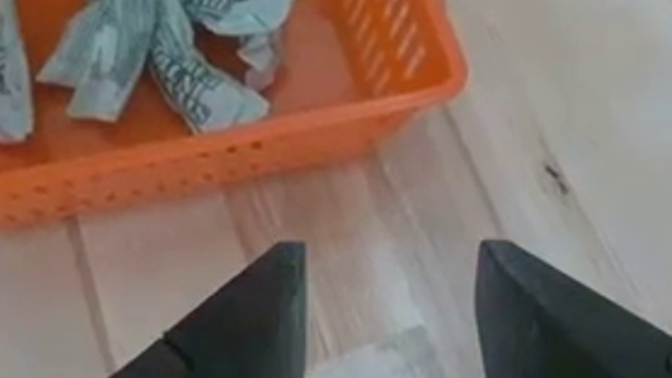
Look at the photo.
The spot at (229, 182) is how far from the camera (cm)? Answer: 24.2 centimetres
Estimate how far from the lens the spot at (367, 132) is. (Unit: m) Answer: 0.214 metres
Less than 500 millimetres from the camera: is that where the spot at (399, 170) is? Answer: yes
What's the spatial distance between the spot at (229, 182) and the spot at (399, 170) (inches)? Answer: 2.1 inches
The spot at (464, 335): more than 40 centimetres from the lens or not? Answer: no
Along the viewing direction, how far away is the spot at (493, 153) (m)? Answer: 0.256 metres
